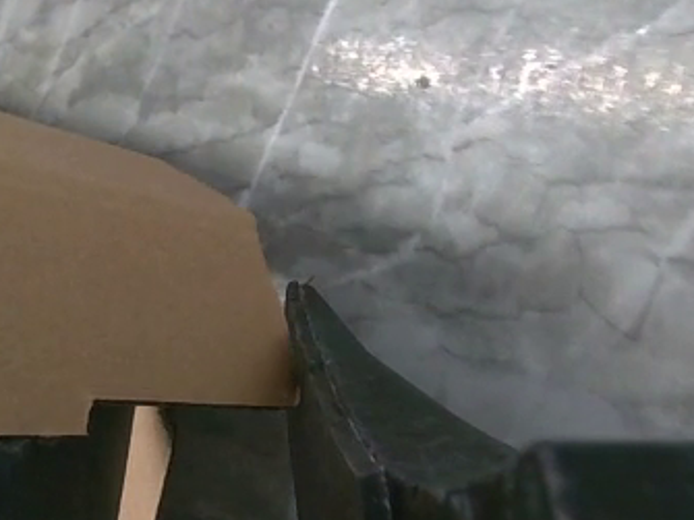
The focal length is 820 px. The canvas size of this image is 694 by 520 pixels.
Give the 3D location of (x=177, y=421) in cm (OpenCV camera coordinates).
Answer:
(-3.9, 3.6, 18.4)

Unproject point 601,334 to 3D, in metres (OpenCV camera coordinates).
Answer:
(0.038, 0.011, 0.131)

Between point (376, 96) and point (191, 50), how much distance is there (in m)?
0.05

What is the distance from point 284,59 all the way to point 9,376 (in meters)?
0.09

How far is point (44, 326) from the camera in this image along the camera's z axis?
0.10 meters

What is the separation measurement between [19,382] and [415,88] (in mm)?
88

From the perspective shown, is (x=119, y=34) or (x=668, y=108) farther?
(x=119, y=34)

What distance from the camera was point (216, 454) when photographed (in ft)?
0.58

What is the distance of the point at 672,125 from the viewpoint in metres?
0.12

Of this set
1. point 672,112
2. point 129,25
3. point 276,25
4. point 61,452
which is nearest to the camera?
point 61,452

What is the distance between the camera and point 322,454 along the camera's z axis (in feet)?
0.30

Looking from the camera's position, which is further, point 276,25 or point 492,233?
point 276,25

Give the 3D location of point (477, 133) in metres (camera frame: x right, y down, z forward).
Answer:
(0.022, -0.021, 0.141)

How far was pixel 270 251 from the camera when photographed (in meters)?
0.17

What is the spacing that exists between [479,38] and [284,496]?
0.313 feet

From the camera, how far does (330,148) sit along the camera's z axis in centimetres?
15.7

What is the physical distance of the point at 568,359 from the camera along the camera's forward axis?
13.4 cm

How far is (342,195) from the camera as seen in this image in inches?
6.13

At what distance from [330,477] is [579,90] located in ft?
0.26

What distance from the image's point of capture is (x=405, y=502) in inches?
1.90

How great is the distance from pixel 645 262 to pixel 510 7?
46mm

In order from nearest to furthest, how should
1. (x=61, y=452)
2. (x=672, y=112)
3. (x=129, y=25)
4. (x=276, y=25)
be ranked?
(x=61, y=452) < (x=672, y=112) < (x=276, y=25) < (x=129, y=25)
